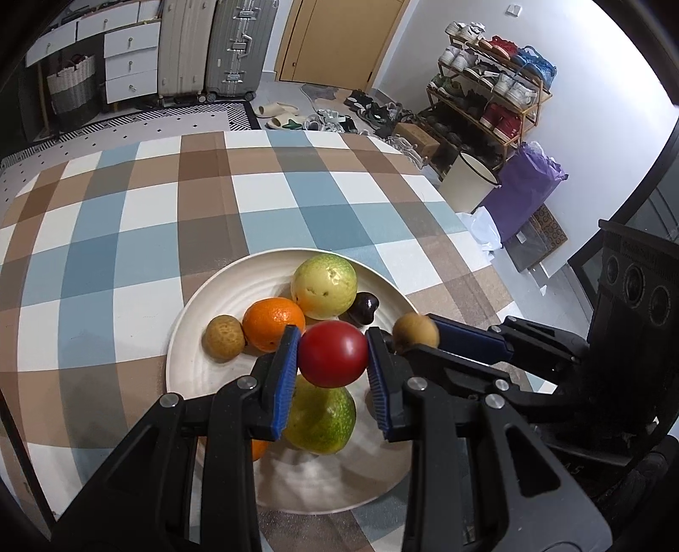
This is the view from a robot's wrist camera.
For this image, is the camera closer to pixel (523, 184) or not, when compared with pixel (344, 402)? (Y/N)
N
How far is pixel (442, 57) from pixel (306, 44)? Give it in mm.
roughly 1103 mm
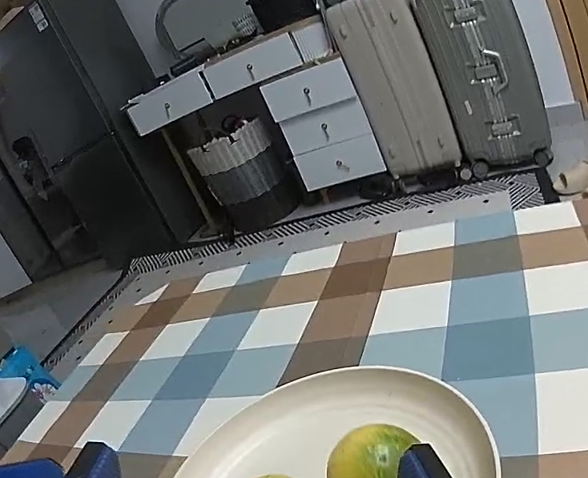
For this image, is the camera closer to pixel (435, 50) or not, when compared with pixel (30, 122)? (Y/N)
Y
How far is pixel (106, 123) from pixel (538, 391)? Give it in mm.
roughly 2195 mm
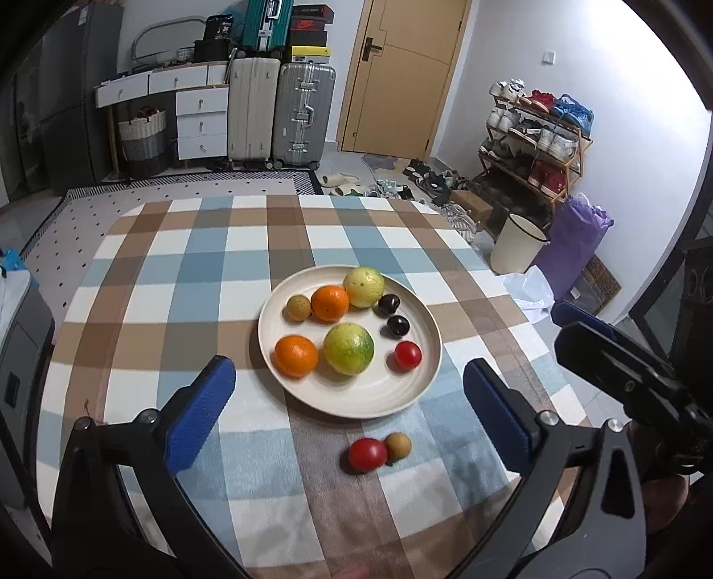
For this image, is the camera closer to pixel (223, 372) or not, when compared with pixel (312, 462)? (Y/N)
Y
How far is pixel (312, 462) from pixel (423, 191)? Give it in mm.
roughly 1904 mm
